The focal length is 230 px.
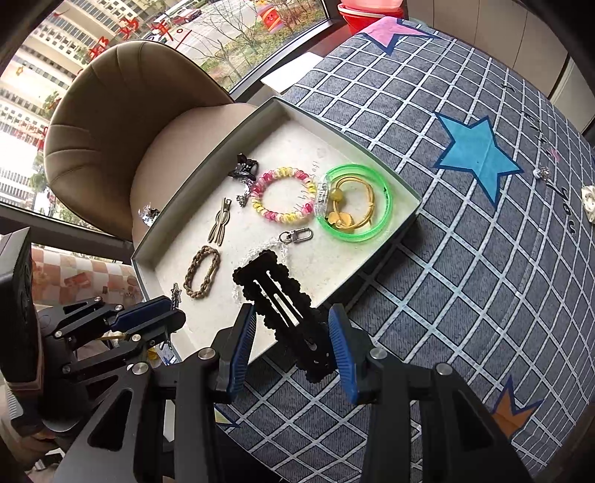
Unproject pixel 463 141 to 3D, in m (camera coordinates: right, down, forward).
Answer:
(0.203, -0.132, 0.187)

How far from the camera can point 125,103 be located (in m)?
0.42

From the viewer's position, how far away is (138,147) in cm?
55.0

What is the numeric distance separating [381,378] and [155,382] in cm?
8.2

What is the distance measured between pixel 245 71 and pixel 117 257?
1.11m

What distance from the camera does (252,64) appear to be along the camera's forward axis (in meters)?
0.85

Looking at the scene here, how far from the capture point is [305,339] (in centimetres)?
12.5

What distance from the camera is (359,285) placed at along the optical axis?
20.7 centimetres

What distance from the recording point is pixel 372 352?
81mm

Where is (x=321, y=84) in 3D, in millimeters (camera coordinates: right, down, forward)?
(42, -240, 257)

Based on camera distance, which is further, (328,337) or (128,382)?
(328,337)

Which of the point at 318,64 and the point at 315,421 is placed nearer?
the point at 315,421

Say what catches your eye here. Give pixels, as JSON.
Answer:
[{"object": "black scalloped hair clip", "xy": [275, 294]}]

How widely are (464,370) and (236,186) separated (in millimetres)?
326

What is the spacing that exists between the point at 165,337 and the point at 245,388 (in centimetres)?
12.1

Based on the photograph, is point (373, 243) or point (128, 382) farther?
point (373, 243)

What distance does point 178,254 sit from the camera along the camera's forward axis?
0.915 feet

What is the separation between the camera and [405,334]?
18.5 cm
